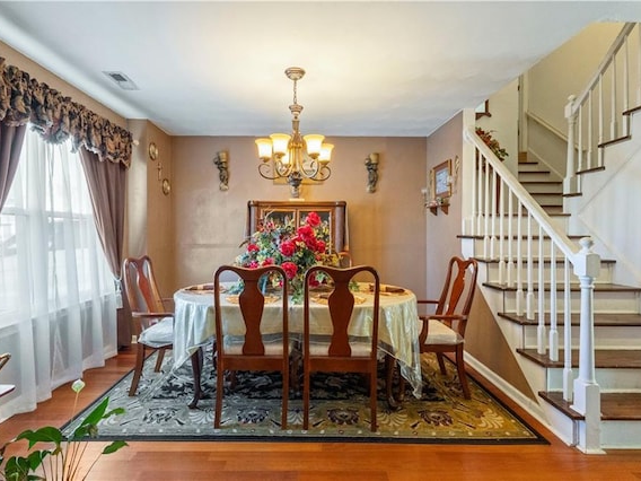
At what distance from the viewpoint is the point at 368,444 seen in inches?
85.2

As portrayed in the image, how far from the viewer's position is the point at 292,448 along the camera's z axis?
6.89 ft

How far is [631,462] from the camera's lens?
6.70ft

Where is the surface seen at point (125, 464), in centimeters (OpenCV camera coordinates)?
(-101, 116, 194)

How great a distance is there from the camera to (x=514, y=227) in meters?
3.35

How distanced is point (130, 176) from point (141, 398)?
232 cm

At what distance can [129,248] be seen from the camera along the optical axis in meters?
3.96

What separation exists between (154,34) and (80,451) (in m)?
2.41

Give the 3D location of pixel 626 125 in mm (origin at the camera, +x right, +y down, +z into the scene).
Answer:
(2419, -906, 3092)

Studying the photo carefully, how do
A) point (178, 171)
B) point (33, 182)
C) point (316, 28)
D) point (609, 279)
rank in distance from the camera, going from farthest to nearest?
point (178, 171) → point (609, 279) → point (33, 182) → point (316, 28)

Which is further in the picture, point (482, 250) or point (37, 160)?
point (482, 250)

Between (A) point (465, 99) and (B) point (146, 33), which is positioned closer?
(B) point (146, 33)

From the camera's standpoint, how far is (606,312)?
2.93m

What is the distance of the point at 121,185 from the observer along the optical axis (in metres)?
3.75

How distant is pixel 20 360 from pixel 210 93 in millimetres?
2417

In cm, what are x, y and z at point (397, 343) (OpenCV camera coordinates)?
(47, 64, 237)

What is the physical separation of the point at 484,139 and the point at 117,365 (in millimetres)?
3985

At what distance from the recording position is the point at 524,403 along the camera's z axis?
8.64ft

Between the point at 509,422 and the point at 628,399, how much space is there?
0.69 metres

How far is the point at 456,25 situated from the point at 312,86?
123cm

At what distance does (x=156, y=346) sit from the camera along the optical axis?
2.67 meters

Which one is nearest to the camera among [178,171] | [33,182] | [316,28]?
[316,28]

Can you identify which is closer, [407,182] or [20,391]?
[20,391]
